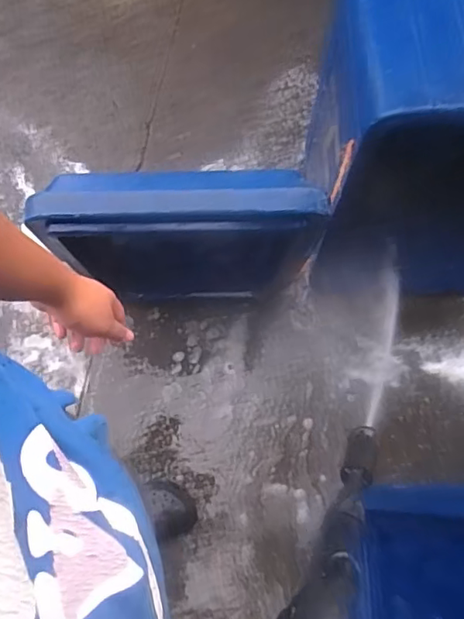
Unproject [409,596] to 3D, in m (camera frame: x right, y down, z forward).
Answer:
(0.357, 0.588, 1.153)

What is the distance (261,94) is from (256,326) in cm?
68.2

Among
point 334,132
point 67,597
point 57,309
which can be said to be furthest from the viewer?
point 334,132

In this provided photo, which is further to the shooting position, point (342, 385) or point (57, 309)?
point (342, 385)

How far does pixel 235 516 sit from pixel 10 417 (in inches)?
45.38

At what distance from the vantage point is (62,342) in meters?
1.420

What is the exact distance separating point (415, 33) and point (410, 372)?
0.805m

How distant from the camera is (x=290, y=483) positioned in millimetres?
1349

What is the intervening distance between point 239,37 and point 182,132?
1.143 feet

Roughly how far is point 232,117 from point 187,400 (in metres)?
0.805

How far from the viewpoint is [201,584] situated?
1288 mm

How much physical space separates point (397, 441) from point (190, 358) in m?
0.552

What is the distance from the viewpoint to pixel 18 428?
28.2cm

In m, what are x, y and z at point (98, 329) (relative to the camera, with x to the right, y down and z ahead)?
(-0.153, 0.025, 0.632)

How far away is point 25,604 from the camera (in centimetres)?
21.9

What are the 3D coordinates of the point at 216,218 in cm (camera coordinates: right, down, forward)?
(-2.6, -13.3, 84.0)

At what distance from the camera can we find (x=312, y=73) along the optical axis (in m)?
1.677

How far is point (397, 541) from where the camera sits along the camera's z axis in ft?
3.887

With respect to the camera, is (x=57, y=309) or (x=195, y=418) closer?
(x=57, y=309)

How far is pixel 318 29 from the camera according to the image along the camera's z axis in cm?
165.7

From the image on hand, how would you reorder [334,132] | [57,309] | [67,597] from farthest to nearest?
1. [334,132]
2. [57,309]
3. [67,597]

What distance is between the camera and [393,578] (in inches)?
46.69

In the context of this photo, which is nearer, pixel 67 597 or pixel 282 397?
pixel 67 597
